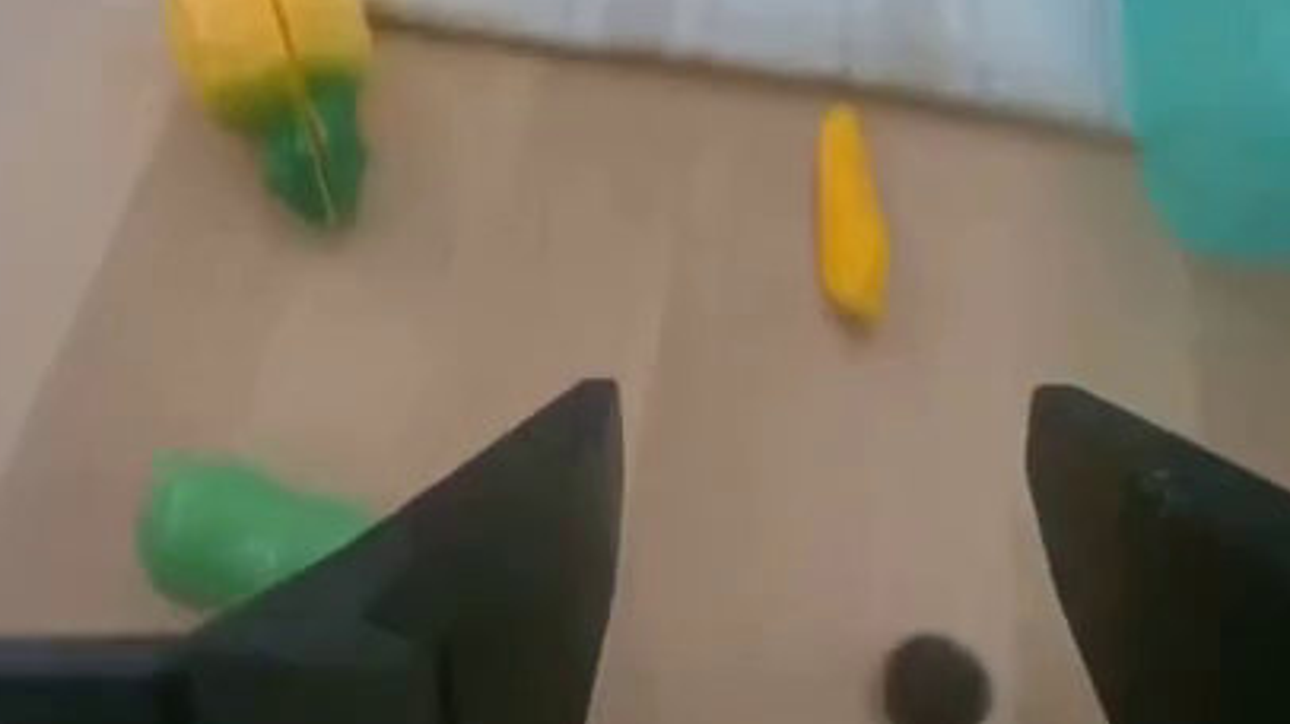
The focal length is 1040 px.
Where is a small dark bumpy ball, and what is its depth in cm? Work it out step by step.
Position in the image: (935, 677)
Endpoints: (884, 692), (989, 692)
Span in pixels = 989 - 884 = 105 px
True span ~ 2.4 cm
Distance from the camera = focal length * true span / span in pixels = 1040 * 2.4 / 105 = 23.8 cm
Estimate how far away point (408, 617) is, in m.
0.061
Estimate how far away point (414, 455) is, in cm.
24.5
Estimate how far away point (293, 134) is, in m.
0.250
